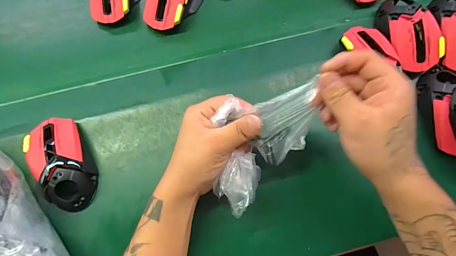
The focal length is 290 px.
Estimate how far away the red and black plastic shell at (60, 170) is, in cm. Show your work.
Endpoints: (41, 122), (84, 209)
Actual span ≈ 12.3 cm
Apparent span = √((84 − 41)² + (209 − 122)²) = 97 px
Distance = focal length × actual span / apparent span = 290 × 12.3 / 97 = 36.8 cm
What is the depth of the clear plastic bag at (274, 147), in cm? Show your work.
Endpoints: (317, 76), (212, 189)
Actual span ≈ 16.6 cm
Apparent span = √((317 − 212)² + (189 − 76)²) = 154 px
Distance = focal length × actual span / apparent span = 290 × 16.6 / 154 = 31.3 cm
